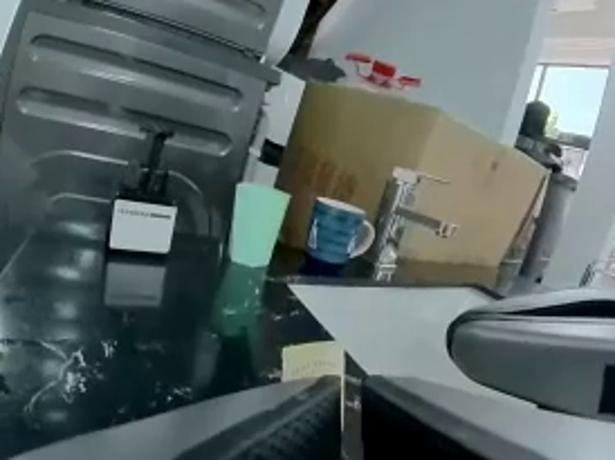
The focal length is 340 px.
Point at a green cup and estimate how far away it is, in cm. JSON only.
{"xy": [261, 205], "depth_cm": 39.2}
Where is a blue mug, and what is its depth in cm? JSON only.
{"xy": [342, 234], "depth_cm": 45.9}
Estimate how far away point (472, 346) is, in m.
0.120
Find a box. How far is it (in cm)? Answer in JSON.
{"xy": [351, 138], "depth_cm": 75.7}
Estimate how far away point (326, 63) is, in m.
1.356
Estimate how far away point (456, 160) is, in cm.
66.1
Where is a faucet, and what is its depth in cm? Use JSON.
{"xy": [396, 209], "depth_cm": 54.7}
